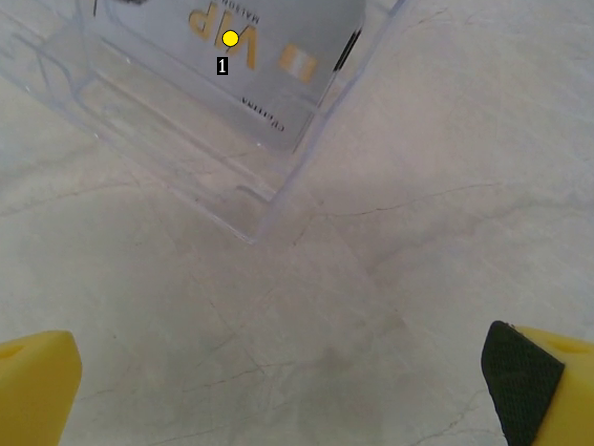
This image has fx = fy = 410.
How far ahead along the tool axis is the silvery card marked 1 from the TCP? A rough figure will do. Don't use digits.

Seventy-one millimetres.

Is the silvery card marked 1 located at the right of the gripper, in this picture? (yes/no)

No.

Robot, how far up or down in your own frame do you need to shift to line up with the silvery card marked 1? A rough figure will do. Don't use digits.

Up sixty millimetres.

